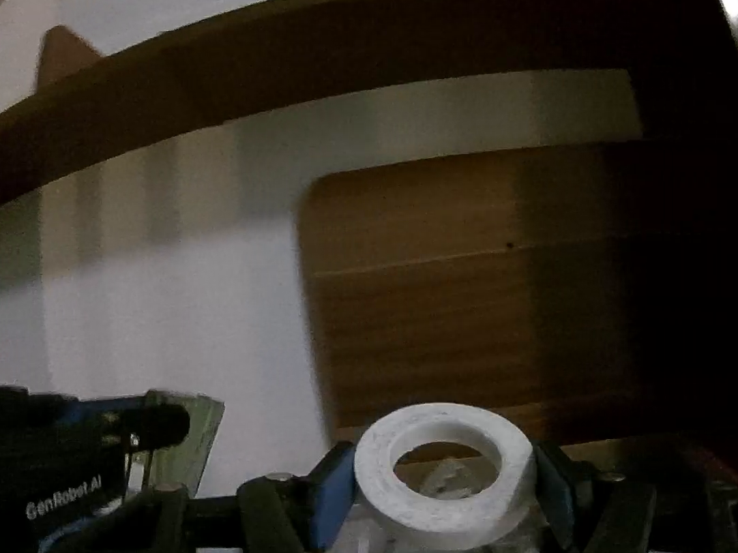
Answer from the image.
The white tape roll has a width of 4.5 centimeters.
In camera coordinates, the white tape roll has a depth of 11.9 centimeters.
